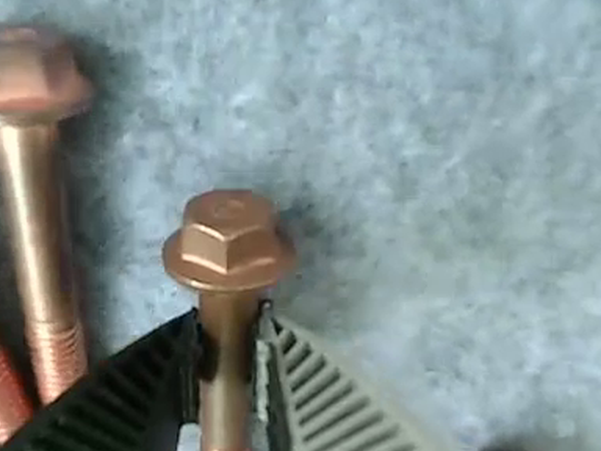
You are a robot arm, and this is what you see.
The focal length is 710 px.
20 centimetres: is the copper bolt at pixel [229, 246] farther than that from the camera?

No

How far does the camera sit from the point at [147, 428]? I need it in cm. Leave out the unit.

9.7

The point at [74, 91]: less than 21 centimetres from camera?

Yes

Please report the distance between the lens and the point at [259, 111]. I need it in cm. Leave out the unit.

11.0

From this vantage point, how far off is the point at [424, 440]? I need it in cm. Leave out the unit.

9.4

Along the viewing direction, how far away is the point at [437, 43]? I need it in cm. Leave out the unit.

10.8

